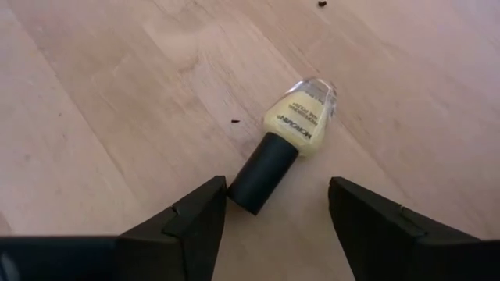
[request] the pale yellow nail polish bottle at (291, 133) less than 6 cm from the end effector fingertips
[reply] Yes.
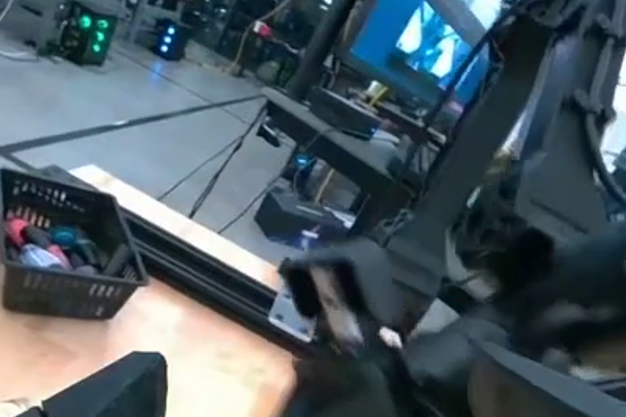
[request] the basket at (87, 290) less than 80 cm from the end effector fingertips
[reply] Yes.
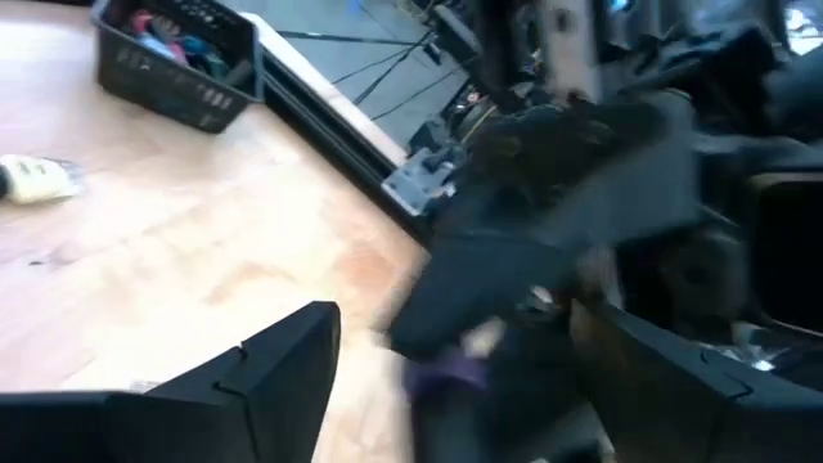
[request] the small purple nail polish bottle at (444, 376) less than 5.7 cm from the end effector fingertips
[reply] Yes.
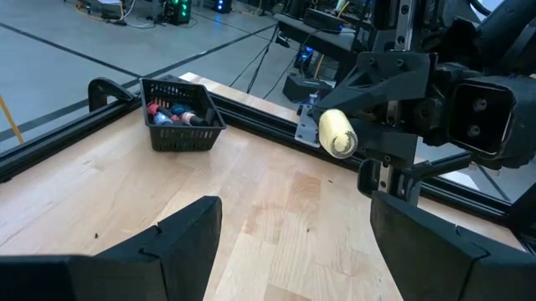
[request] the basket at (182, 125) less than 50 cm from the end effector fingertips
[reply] Yes.
